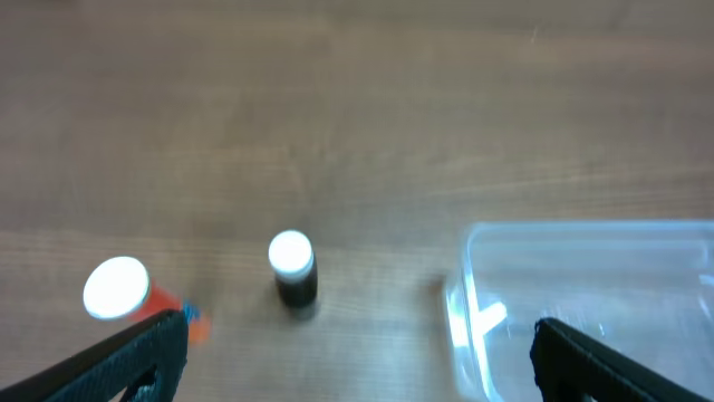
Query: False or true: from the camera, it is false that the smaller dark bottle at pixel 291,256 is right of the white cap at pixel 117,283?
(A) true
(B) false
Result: B
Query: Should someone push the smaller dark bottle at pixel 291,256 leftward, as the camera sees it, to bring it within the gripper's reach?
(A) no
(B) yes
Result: A
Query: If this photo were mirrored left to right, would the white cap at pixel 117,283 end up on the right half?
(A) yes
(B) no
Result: A
